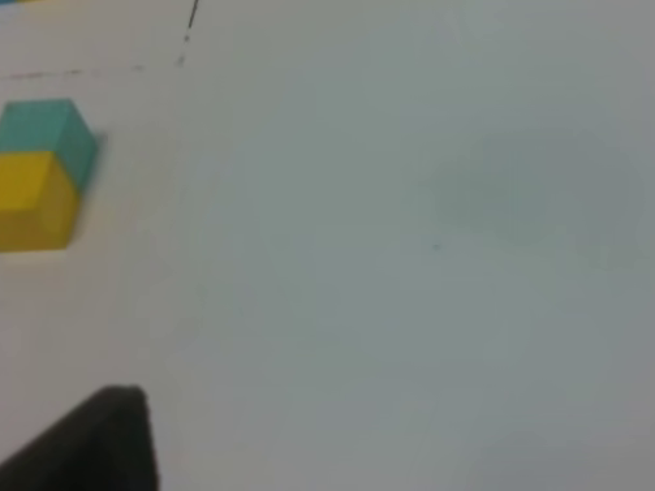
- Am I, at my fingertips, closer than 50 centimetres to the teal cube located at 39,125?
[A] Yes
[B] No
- [A] Yes
